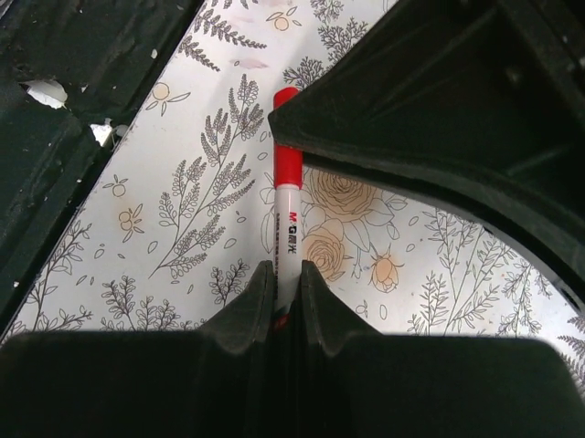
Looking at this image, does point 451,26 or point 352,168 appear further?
point 352,168

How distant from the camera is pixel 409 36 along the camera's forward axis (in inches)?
4.50

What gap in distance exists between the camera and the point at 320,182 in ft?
0.632

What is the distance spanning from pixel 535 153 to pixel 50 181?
187 millimetres

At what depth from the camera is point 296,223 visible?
12.8cm

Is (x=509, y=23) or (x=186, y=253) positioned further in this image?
(x=186, y=253)

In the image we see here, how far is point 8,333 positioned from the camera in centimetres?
15.7

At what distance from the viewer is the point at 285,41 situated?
189mm

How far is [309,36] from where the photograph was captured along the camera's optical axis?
0.632 ft

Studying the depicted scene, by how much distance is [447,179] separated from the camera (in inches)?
3.79

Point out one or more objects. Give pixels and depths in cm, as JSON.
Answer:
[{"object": "marker", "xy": [287, 228], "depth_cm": 12.6}]

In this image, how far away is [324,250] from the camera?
0.193 meters

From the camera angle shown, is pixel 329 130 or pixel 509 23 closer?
pixel 509 23

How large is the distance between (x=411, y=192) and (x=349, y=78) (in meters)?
0.045

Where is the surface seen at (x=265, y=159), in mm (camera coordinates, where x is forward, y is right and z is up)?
(186, -14, 33)

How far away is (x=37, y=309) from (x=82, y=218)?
45 mm

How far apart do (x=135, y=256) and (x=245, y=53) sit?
0.380 feet

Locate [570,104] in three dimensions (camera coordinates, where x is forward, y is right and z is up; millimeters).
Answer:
(75, 59, 25)
